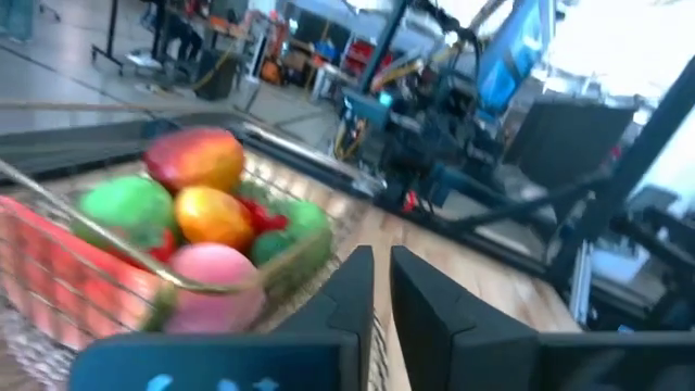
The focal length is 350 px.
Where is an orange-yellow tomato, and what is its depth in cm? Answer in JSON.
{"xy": [213, 217], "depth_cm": 28.3}
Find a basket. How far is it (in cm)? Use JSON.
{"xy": [37, 358], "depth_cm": 21.9}
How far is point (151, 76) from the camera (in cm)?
352.1
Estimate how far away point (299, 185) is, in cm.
65.3
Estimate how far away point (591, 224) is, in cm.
65.1
